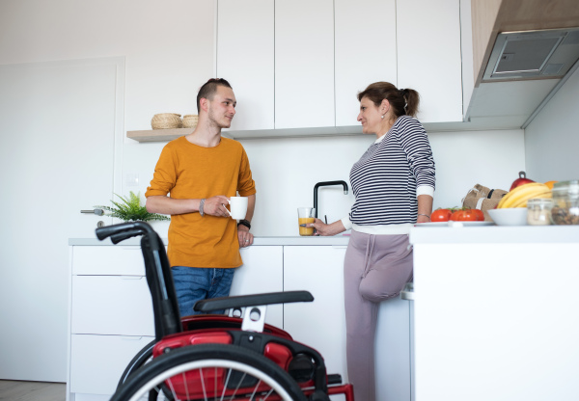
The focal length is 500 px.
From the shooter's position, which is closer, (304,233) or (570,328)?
(570,328)

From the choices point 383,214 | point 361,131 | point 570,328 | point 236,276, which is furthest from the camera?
point 361,131

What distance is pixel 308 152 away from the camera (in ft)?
9.95

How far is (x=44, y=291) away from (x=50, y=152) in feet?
2.99

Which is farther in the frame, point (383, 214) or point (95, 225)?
point (95, 225)

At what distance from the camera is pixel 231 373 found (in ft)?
3.63

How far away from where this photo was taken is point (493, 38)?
1562mm

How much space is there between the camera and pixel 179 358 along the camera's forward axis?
3.34ft

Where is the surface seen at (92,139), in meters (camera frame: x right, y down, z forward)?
(-1.29, -0.40, 3.31)

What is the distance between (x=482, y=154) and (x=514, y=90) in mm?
785

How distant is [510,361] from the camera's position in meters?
0.99

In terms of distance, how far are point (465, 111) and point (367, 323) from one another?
1.24 meters

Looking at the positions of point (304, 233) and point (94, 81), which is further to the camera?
point (94, 81)

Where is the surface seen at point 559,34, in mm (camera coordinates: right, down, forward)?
(815, -503, 1524)

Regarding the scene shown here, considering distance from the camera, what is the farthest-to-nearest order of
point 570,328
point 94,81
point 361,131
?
point 94,81
point 361,131
point 570,328

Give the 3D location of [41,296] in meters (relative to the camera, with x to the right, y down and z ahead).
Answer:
(-1.60, 0.62, 3.27)

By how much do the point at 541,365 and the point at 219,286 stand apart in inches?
57.2

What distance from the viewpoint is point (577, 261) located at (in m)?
0.98

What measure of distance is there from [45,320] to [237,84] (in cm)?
197

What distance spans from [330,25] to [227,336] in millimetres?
2078

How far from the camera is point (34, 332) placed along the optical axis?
10.7 feet

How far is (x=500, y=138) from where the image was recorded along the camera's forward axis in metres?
2.83

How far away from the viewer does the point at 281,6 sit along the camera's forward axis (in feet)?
9.16
